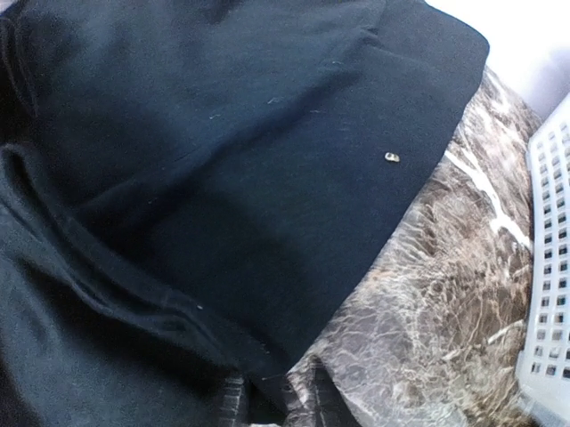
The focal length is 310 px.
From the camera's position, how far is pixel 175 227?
0.362 feet

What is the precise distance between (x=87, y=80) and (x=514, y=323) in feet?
0.918

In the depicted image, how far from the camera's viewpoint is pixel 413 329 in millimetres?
134

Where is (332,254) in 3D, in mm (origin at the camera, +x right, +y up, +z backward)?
(22, -16, -121)

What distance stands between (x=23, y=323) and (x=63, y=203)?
50mm

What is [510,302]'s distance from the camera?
0.153 metres

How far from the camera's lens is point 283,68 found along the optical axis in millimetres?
145

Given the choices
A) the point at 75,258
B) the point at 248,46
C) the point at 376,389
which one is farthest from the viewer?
the point at 248,46

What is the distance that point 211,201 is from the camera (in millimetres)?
117

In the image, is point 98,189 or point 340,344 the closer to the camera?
point 98,189

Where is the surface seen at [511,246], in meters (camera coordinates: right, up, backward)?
(0.158, -0.022, -0.162)

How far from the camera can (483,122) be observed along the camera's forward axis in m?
0.182

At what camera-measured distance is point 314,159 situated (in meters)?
0.133

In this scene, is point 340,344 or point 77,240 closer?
point 77,240

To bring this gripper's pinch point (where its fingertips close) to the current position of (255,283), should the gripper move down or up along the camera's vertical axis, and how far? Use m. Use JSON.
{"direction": "up", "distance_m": 0.026}

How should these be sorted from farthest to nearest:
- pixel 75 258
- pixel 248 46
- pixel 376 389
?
pixel 248 46 → pixel 376 389 → pixel 75 258

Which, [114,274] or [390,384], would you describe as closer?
[114,274]

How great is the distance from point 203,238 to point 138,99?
0.224ft

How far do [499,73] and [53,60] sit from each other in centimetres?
33.4

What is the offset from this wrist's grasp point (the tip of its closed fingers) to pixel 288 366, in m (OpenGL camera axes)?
(0.004, -0.007, -0.015)

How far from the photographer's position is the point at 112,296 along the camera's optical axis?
0.096 m

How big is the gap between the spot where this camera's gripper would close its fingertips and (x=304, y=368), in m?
0.031

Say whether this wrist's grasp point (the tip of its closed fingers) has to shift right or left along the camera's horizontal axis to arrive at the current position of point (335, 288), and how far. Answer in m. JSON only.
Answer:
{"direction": "right", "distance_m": 0.023}

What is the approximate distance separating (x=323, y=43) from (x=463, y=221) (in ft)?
0.436

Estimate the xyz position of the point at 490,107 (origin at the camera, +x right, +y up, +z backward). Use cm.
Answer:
(16.8, 8.4, -19.0)

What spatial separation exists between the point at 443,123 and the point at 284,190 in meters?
0.119

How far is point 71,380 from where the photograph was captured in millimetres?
83
